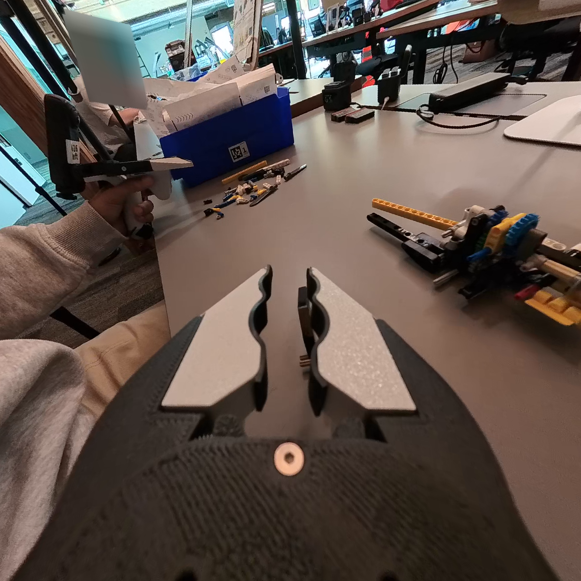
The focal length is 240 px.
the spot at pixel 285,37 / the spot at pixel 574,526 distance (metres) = 5.55
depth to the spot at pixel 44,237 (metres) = 0.34
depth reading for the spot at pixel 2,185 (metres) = 3.65
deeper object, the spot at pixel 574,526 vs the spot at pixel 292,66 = spot at pixel 292,66
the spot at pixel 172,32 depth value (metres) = 4.63
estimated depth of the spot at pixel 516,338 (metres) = 0.17
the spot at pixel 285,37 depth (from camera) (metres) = 3.85
